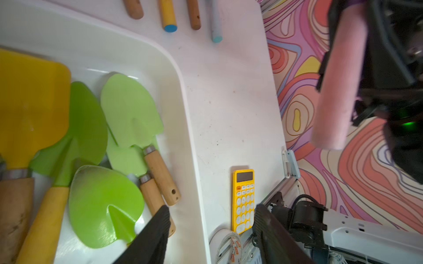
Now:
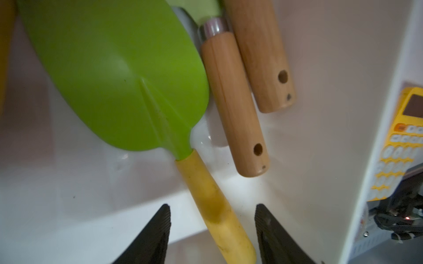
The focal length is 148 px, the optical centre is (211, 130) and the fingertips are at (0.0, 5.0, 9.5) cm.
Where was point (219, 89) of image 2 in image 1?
[149, 201]
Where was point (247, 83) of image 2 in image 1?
[161, 195]
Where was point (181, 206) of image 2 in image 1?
out of view
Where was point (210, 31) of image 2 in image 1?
[143, 180]
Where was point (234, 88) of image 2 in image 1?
[155, 200]
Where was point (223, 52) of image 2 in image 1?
[150, 188]
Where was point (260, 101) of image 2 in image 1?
[167, 201]
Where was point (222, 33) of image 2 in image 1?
[148, 180]
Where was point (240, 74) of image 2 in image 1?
[157, 194]
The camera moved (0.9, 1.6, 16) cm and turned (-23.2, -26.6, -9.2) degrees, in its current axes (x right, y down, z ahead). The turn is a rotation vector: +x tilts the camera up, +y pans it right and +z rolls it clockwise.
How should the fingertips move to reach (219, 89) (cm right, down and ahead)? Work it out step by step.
In image 1: (149, 201)
Lens distortion: small, but non-square pixels can throw off triangulation
Depth by eye ≈ 8.3 cm
Right of the camera = (x - centre x) * depth / focal length = (219 - 211) * 8.3 / 148 = 0.4 cm
Down from the camera = (y - centre y) * depth / focal length = (89 - 130) * 8.3 / 148 = -2.3 cm
Offset = (right, down, depth) - fingertips = (0.4, -2.3, 8.3) - (0.0, 5.0, 9.5) = (0.4, -7.3, -1.2) cm
Between the fingers? no
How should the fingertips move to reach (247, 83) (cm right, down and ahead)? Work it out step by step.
In image 1: (161, 195)
Lens distortion: small, but non-square pixels can throw off triangulation
Depth by eye ≈ 8.6 cm
Right of the camera = (x - centre x) * depth / focal length = (247 - 211) * 8.6 / 148 = 2.1 cm
Down from the camera = (y - centre y) * depth / focal length = (83 - 130) * 8.6 / 148 = -2.7 cm
Offset = (right, down, depth) - fingertips = (2.1, -2.7, 8.6) - (0.0, 5.0, 9.5) = (2.1, -7.7, -0.9) cm
Between the fingers? no
